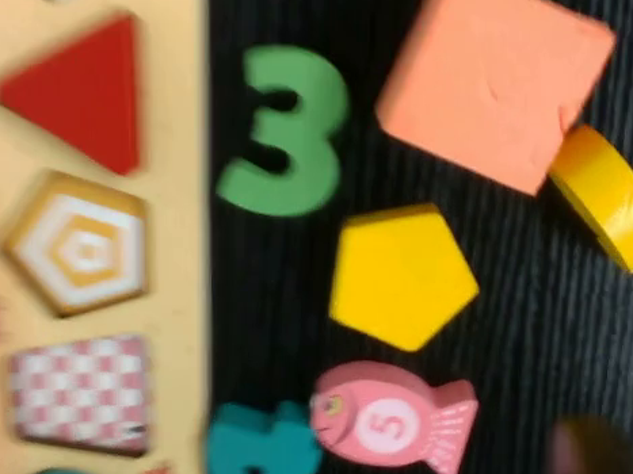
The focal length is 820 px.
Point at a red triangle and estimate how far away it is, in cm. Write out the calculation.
Position in the image: (76, 92)
Opposite edges: (60, 50), (128, 173)
Size in pixels = √((128 − 60)² + (173 − 50)²) = 141 px
True size ≈ 2.9 cm
Depth = focal length × true size / size in pixels = 820 × 2.9 / 141 = 16.9 cm
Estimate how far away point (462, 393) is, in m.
0.196
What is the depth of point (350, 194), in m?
0.186
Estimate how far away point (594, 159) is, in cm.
16.9
